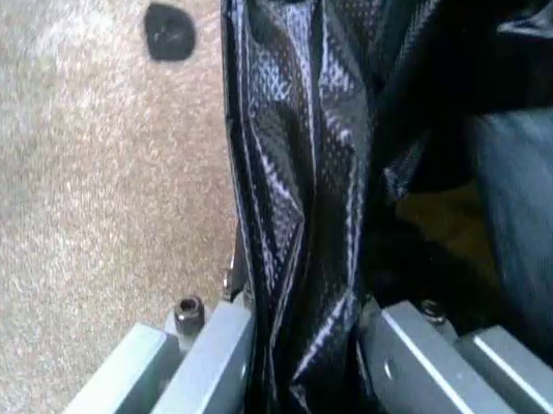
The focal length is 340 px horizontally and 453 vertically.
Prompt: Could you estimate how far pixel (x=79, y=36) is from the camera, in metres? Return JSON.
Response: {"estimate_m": 0.366}

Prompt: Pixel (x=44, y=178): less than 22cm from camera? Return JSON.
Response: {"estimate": false}

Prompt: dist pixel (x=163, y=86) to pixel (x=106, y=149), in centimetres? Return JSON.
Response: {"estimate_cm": 8.6}

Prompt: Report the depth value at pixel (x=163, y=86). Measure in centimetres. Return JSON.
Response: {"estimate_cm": 38.8}

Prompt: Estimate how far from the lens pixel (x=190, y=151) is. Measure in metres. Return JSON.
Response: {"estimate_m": 0.382}

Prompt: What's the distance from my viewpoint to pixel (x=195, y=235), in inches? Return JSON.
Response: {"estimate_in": 14.3}

